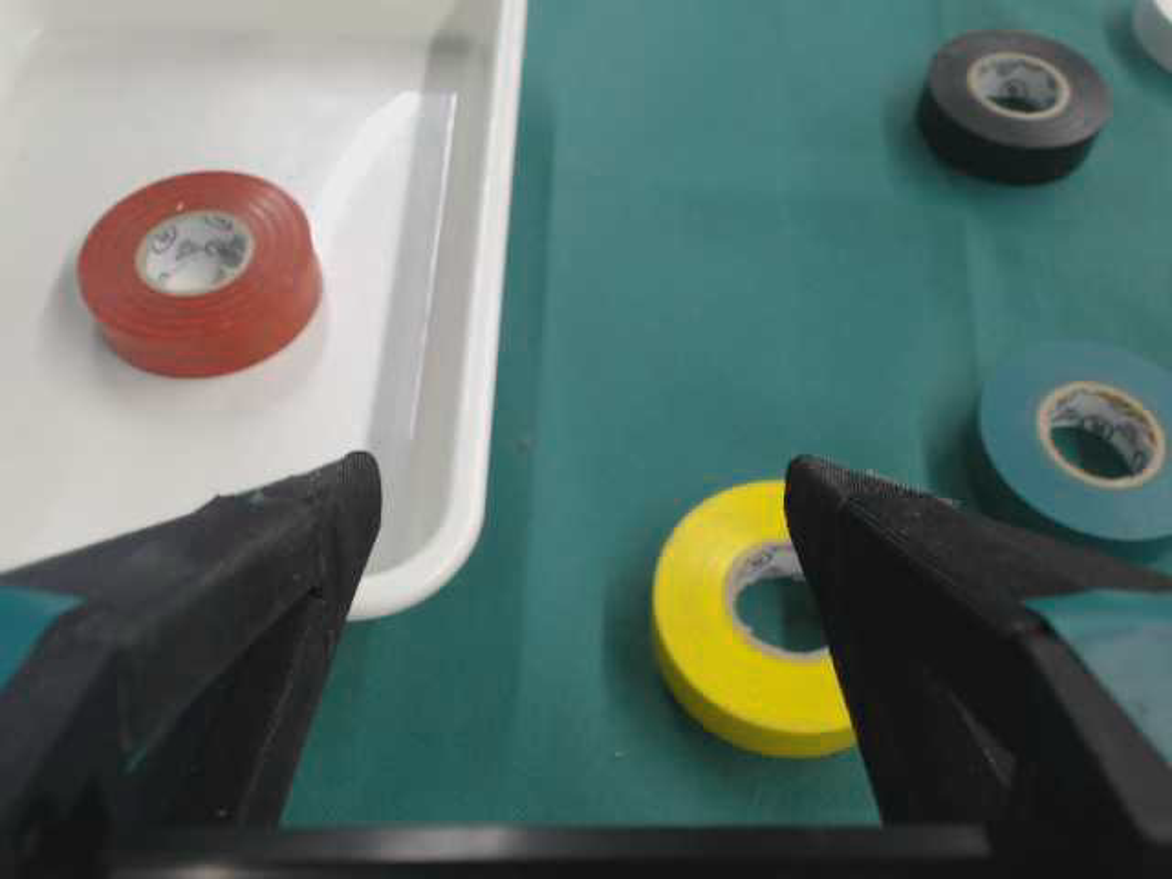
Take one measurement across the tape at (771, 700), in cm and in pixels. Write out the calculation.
Actual span ≈ 6.9 cm
Edges: (701, 507), (772, 755)
Span in the image = √((772 − 701)² + (755 − 507)²) = 258 px
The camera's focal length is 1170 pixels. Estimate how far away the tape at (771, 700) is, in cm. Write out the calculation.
Depth = focal length × actual span ÷ span in the image = 1170 × 6.9 ÷ 258 = 31.3 cm
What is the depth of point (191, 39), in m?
0.464
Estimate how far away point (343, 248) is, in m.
0.403
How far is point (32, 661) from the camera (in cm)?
9.0
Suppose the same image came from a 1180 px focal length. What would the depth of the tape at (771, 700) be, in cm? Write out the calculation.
Depth = focal length × actual span ÷ span in the image = 1180 × 6.9 ÷ 258 = 31.6 cm
